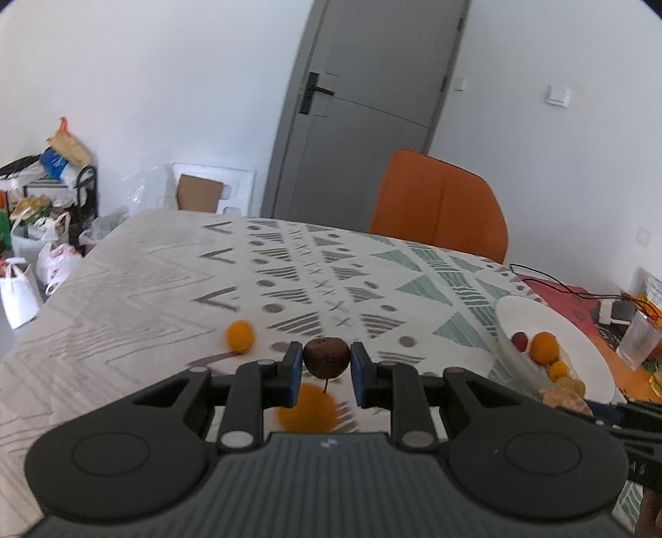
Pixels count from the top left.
Distance of the tablecloth located at column 123, row 289 from camera < 18 inches? (yes/no)
If it isn't there, say "n/a". Answer: yes
distance from camera to the spot at pixel column 178, row 202? [inches] Answer: 57.7
Tell me the distance between the spot at pixel column 123, row 183 and the orange located at column 307, row 407. [inches]
If it isn't there, say "n/a". Answer: 63.3
Find the small brown stemmed fruit and give the pixel. If it isn't there, say "n/a". Answer: column 326, row 356
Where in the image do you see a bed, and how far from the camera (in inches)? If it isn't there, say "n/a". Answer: n/a
